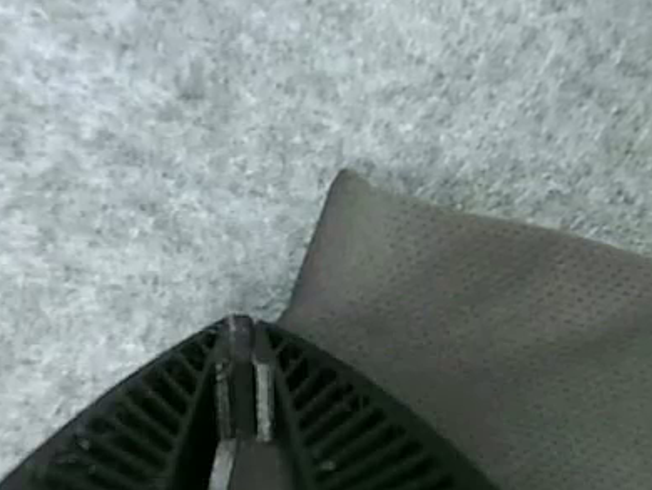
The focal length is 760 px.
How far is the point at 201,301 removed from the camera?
0.379ft

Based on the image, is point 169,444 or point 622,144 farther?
point 622,144

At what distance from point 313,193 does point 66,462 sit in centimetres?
5.1

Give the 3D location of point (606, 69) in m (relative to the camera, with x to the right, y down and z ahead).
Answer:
(0.043, -0.027, 0.120)

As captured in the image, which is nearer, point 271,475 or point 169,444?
point 169,444

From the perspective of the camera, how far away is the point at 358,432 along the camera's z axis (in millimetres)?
99

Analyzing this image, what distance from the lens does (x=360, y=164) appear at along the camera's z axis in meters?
0.116

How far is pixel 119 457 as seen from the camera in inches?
3.58

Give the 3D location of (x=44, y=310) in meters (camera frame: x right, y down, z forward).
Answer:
(-0.042, 0.010, 0.112)

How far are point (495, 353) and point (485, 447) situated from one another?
1.6 cm

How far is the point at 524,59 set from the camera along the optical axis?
0.385 ft

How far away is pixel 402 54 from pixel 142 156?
0.042 meters

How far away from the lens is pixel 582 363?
0.421 feet

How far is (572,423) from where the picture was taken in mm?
130

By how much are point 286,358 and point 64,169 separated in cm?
4.3

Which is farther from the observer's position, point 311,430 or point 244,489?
point 244,489

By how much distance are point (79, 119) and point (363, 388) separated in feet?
0.182

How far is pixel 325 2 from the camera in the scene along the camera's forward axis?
0.110 metres

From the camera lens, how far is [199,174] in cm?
11.2

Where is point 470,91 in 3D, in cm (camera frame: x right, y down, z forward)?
(2.2, -2.4, 11.7)
